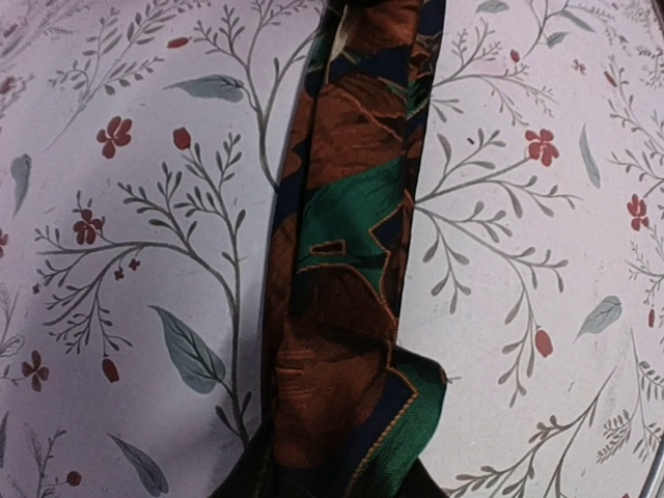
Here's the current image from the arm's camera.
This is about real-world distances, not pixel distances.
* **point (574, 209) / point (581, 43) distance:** 11.2 cm
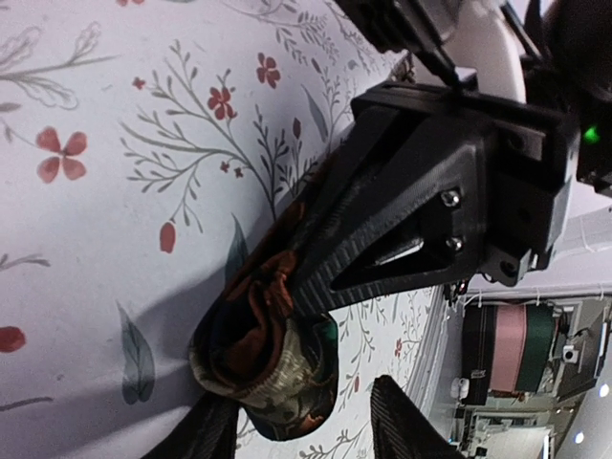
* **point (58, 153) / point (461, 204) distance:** 11.5 cm
